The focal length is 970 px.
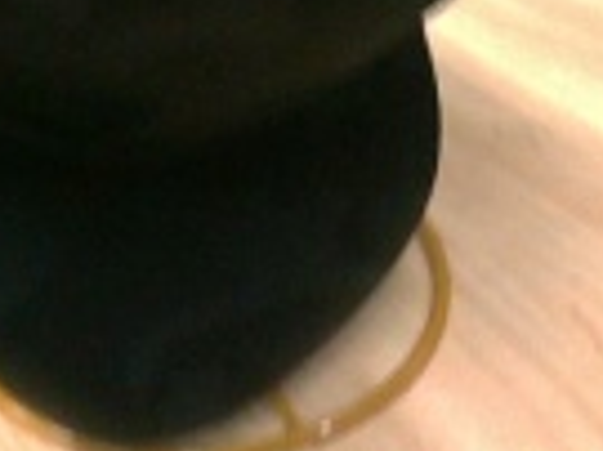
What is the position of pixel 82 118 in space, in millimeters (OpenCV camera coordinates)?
(-44, -21, 197)

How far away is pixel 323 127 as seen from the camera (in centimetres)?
26.3

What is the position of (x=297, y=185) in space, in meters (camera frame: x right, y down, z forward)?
(-0.002, -0.010, 0.256)

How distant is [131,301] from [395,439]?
86 mm

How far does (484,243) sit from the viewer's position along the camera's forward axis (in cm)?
32.6

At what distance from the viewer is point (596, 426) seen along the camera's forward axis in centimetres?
26.6

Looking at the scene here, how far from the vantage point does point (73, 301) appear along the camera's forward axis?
0.690 feet

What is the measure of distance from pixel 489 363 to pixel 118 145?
5.17 inches

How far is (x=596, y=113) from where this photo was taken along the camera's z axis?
392 mm

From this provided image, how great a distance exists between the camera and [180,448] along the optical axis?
25.4 cm

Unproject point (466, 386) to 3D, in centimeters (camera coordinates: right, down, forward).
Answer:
(4.7, 4.6, 27.5)

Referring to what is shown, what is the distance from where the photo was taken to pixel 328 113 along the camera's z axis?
0.265 metres

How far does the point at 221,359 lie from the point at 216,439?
0.030m

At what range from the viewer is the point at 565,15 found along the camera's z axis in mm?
457

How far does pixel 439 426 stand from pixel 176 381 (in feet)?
0.257

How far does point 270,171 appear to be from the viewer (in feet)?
0.822

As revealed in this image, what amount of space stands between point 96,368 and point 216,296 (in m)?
0.037
